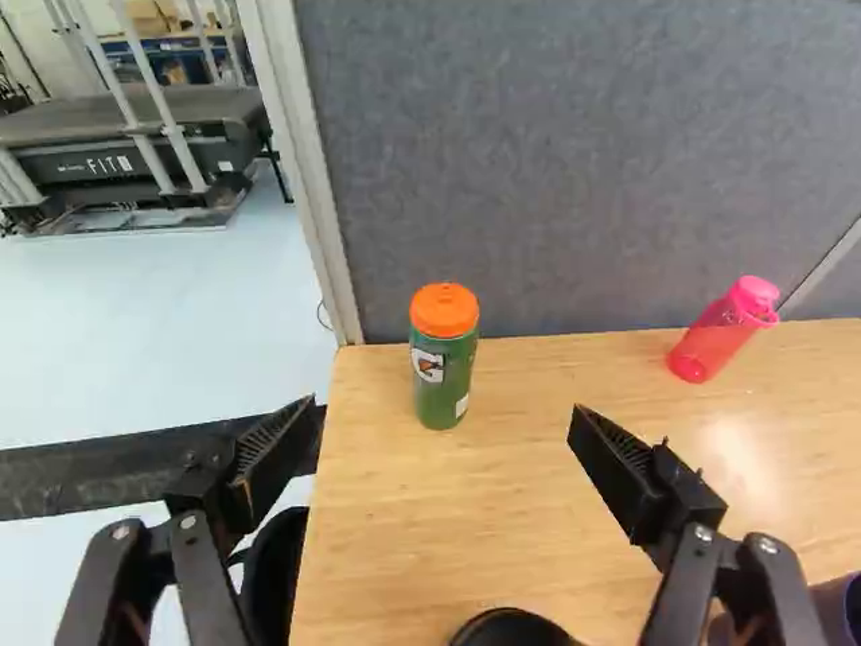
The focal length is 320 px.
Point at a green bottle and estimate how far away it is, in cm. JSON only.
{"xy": [444, 365], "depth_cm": 33.2}
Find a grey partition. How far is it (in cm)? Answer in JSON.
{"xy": [565, 162], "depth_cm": 38.6}
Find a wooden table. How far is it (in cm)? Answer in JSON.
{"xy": [405, 540], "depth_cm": 34.8}
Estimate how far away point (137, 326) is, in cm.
149.0
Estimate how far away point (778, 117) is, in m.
0.372
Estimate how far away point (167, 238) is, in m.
2.027
